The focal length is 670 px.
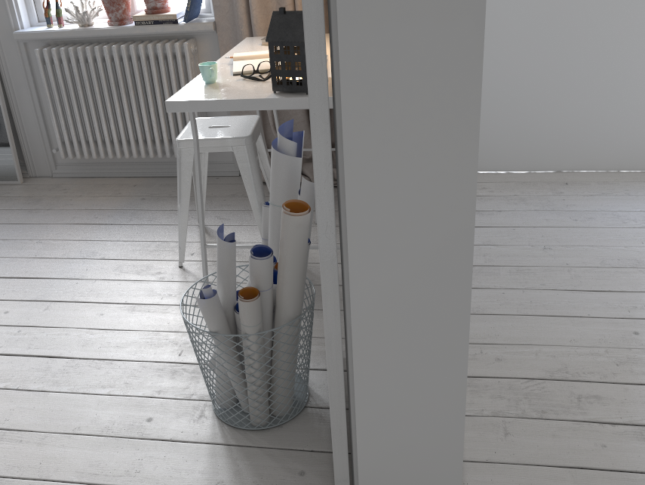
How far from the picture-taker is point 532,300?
2.39m

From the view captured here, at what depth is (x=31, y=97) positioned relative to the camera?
3640mm

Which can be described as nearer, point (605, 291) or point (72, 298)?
point (605, 291)

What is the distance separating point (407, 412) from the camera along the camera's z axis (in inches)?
54.6

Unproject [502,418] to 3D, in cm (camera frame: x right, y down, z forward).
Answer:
(49, 49, 186)

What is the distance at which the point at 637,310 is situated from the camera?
90.4 inches

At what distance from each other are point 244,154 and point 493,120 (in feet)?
4.71

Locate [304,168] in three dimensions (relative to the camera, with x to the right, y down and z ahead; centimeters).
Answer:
(-9, -38, 340)

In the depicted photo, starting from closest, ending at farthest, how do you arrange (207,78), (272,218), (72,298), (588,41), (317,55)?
(317,55) → (272,218) → (207,78) → (72,298) → (588,41)

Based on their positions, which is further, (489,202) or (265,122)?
(265,122)

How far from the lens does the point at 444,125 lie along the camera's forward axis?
1.10 m

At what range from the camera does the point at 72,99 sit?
3.50 m

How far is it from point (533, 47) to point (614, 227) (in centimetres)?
95

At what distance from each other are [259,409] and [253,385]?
0.32 feet

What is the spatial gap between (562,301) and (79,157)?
261 cm

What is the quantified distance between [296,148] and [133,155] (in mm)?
2075

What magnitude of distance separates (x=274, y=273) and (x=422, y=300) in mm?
609

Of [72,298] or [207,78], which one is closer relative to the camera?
[207,78]

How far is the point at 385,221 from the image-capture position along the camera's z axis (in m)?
1.20

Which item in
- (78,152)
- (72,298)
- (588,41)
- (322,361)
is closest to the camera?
(322,361)

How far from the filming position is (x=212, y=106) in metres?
2.10

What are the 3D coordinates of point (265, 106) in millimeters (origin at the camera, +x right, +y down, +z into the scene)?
(-178, -420, 2073)

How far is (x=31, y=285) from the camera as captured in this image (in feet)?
8.82
